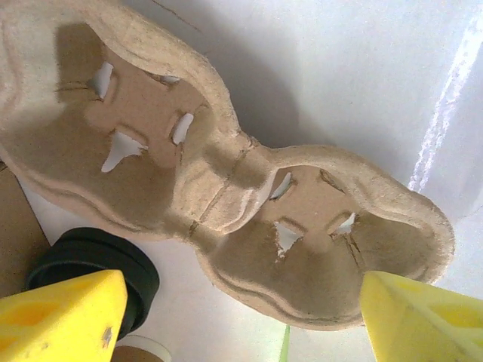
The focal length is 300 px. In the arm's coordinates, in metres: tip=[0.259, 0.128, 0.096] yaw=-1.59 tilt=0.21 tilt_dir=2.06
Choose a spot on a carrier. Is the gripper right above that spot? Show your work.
Carrier: at (226, 181)
Going straight down, the gripper lands at: (262, 207)
Offset right in the image ≈ -0.015 m
Offset up in the image ≈ 0.013 m
Image right, in the arm's axes = (cos(yaw), sin(yaw)) = (cos(-1.59), sin(-1.59)) = (-0.019, -1.000)
Image up, in the arm's axes = (-sin(yaw), cos(yaw)) = (1.000, -0.019)
Move = offset right · image right + offset up · image up = -0.015 · (-0.019, -1.000) + 0.013 · (1.000, -0.019) = (0.013, 0.015) m
Goal = tip + move = (0.259, 0.128) + (0.013, 0.015) = (0.272, 0.143) m
Length of the move = √(0.013² + 0.015²) = 0.01985 m
Lined up (within 0.02 m)? 0.01985 < 0.02, so yes
